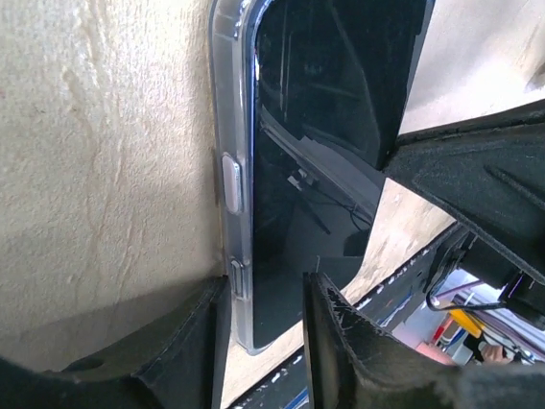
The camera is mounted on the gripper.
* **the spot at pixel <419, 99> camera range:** 20.2 cm.
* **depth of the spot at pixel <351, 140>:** 13.9 cm.
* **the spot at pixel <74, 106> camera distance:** 8.0 cm.
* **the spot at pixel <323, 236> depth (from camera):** 15.9 cm.
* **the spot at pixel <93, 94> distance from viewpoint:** 8.2 cm.
